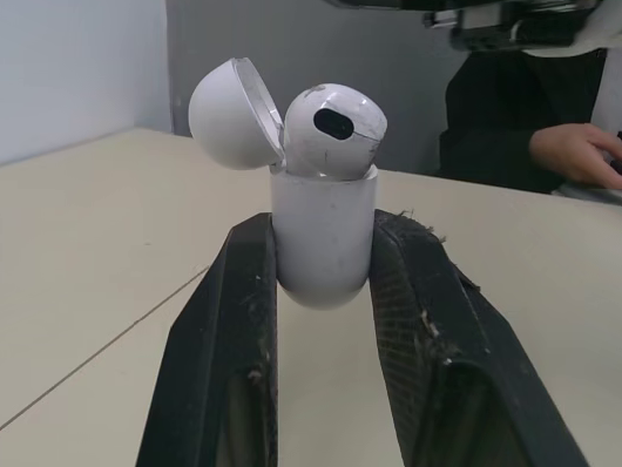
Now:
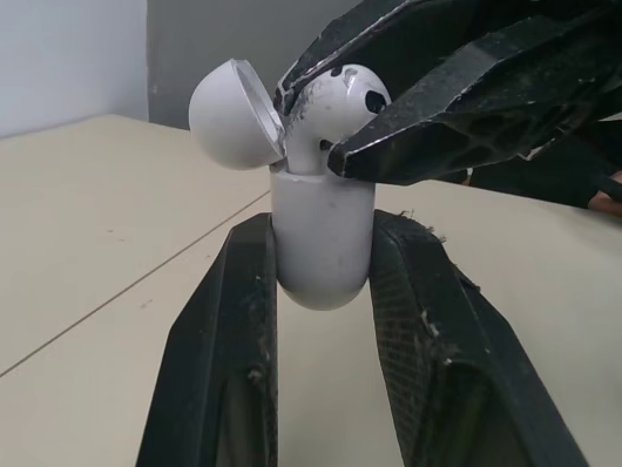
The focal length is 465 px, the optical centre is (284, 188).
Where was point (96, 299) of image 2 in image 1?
[134, 309]
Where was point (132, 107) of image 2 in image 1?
[156, 120]
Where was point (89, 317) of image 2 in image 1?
[128, 326]
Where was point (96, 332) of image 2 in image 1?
[136, 341]
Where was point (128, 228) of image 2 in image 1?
[159, 239]
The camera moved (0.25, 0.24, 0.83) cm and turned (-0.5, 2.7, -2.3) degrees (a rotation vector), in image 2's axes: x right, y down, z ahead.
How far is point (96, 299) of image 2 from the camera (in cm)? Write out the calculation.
In image 1: (134, 309)
Lens distortion: small
Without the rotation = (134, 309) rotated by (0.5, -2.7, 2.3) degrees = (105, 300)
Parallax in x = 105 - 96 = 9 px, too small to triangulate
Depth by eye ≈ 30.1 cm
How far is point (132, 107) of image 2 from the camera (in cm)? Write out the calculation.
In image 1: (156, 120)
Lens distortion: small
Without the rotation = (156, 120) rotated by (0.5, -2.7, 2.3) degrees = (135, 109)
Parallax in x = 135 - 132 = 3 px, too small to triangulate
Depth by eye ≈ 81.1 cm
